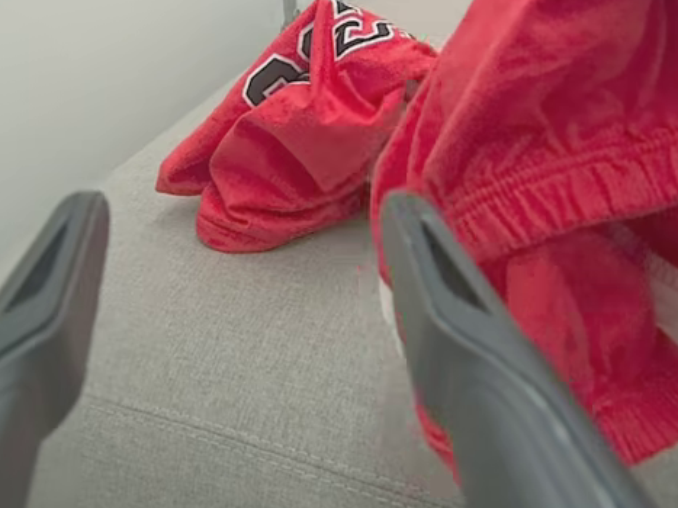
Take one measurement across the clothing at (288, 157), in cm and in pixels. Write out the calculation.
Physical span ≈ 17.8 cm
Opposite edges: (209, 244), (403, 32)
Apparent span = √((403 − 209)² + (244 − 32)²) = 287 px
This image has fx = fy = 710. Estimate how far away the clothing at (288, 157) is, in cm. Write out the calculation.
Depth = focal length × physical span / apparent span = 710 × 17.8 / 287 = 44.0 cm
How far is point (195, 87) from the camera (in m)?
1.22
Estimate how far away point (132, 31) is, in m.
1.04
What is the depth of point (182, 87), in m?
1.19
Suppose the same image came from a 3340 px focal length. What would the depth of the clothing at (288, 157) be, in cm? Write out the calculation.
Depth = focal length × physical span / apparent span = 3340 × 17.8 / 287 = 207.1 cm
